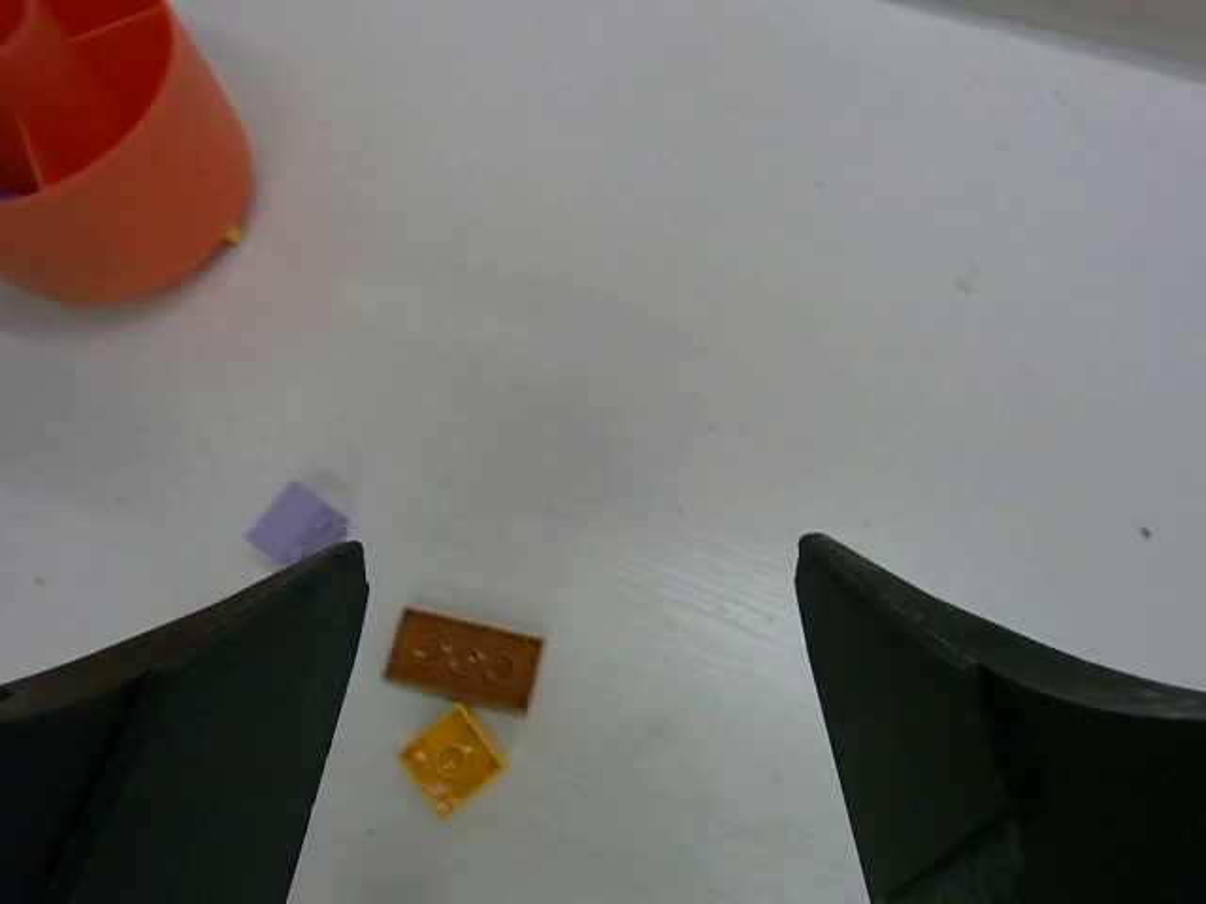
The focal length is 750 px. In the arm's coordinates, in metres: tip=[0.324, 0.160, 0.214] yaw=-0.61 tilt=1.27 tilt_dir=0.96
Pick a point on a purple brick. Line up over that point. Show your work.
Purple brick: pixel (298, 526)
Going straight down, the gripper lands at: (603, 668)
Offset right in the picture ≈ -0.128 m
Offset up in the picture ≈ 0.056 m
Picture right, in the arm's axes = (cos(yaw), sin(yaw)) = (cos(-0.61), sin(-0.61)) = (0.820, -0.573)
Picture up, in the arm's axes = (-sin(yaw), cos(yaw)) = (0.573, 0.820)
Move = offset right × picture right + offset up × picture up = -0.128 × (0.820, -0.573) + 0.056 × (0.573, 0.820) = (-0.073, 0.119) m
Goal = tip + move = (0.324, 0.160) + (-0.073, 0.119) = (0.251, 0.279) m
Distance to move = √((-0.073)² + 0.119²) = 0.140 m
Lined up before moving (within 0.02 m)? 0.140 ≥ 0.02, so no
